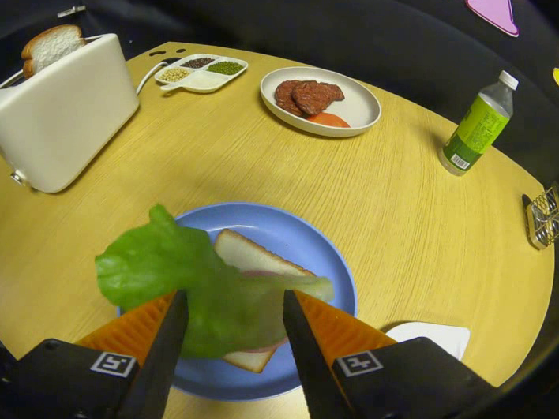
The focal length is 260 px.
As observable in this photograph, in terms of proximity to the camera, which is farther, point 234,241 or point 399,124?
point 399,124

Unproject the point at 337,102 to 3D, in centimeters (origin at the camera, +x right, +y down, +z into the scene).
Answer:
(10.7, -21.0, 40.7)

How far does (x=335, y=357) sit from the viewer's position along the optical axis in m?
0.081

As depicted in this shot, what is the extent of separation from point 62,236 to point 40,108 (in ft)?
0.562

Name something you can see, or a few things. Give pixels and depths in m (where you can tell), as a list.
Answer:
- small wire rack [545,218]
- white tray [431,336]
- white toaster [60,107]: 0.181 m
- green-labelled bottle [478,123]
- blue plate [317,241]: 0.230 m
- round wooden table [202,162]: 0.303 m

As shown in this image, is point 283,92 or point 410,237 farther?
point 283,92

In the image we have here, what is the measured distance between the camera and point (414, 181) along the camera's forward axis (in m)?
0.331

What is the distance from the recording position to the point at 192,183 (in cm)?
28.6

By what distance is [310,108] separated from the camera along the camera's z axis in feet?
1.145

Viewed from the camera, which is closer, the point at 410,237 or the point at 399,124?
the point at 410,237

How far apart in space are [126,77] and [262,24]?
15.93 inches

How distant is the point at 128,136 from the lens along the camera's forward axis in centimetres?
31.6

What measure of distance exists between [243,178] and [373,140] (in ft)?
0.705

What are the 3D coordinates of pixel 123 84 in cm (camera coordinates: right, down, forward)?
(-20.8, -19.9, 26.8)

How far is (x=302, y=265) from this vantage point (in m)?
0.235

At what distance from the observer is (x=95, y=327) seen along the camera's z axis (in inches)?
7.09

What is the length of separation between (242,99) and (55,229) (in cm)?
35.9

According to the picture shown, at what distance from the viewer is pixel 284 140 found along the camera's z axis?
1.123 ft
